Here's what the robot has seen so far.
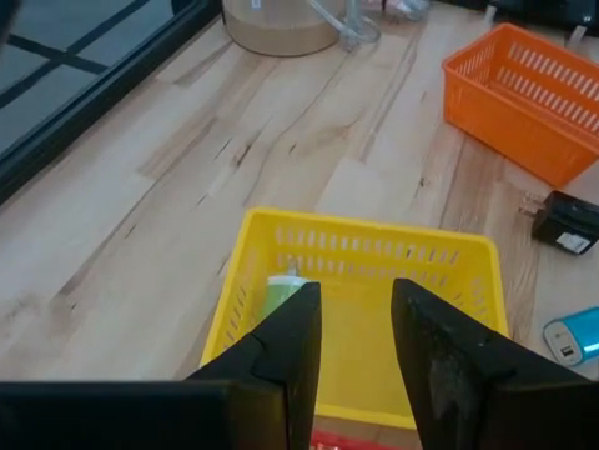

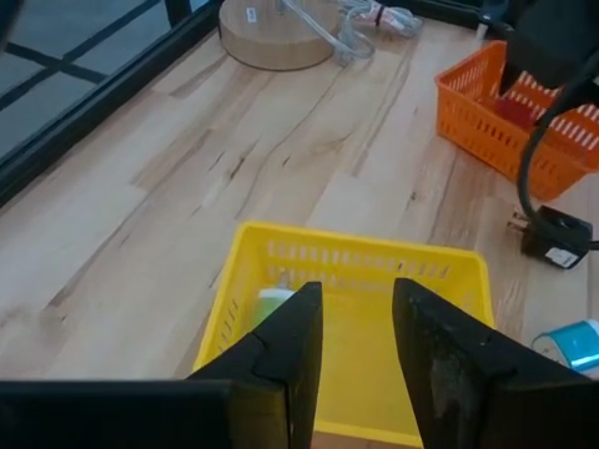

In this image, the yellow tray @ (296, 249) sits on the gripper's left.
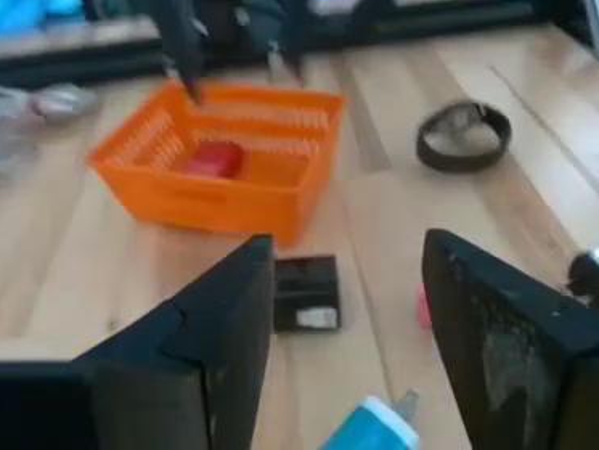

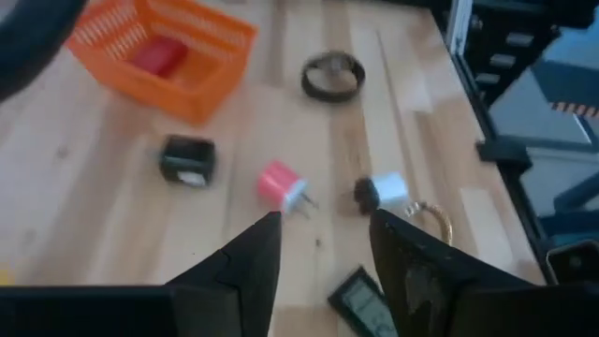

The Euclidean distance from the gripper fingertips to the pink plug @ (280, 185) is 0.13 m.
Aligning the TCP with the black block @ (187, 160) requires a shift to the left.
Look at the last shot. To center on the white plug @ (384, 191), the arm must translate right.
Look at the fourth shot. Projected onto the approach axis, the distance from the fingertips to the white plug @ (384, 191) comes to 0.13 m.
